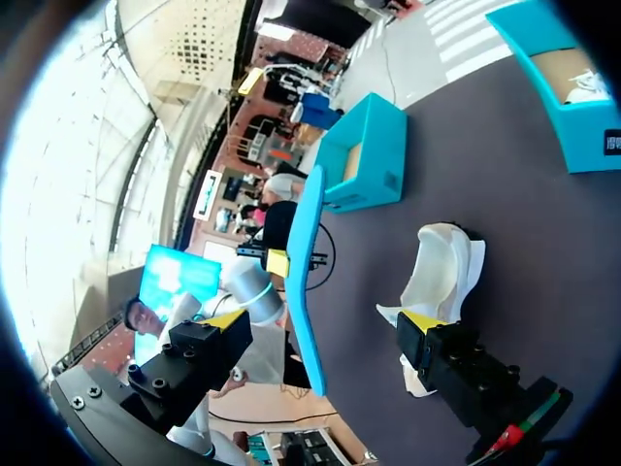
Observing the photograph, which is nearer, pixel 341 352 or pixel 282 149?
pixel 341 352

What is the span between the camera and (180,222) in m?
5.539

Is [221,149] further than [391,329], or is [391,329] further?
[221,149]

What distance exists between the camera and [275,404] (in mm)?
2396

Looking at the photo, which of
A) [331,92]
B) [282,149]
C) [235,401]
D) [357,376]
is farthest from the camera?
[282,149]

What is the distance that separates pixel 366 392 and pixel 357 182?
0.516 metres

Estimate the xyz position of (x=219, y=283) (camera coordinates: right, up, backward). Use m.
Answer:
(-0.786, -0.339, -1.374)

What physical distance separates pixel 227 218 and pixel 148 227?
108.00 inches

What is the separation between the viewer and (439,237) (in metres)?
0.241

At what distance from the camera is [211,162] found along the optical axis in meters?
5.870

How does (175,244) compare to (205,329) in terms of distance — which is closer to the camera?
(205,329)

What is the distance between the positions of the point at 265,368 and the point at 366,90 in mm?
3743

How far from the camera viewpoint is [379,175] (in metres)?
0.455

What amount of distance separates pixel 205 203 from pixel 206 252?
1637mm

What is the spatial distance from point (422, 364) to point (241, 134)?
7516mm

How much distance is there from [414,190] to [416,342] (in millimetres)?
437

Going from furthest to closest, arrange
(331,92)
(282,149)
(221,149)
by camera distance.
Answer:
1. (221,149)
2. (282,149)
3. (331,92)

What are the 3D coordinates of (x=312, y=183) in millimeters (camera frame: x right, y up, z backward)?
(-11, 56, -203)

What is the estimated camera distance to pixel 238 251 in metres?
0.279

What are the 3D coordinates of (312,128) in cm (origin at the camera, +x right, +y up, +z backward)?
(-25.2, 248.1, -412.6)

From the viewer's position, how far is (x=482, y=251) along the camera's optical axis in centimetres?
25.4

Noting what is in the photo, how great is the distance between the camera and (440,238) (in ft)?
0.793

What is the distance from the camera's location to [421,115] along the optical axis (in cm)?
45.4
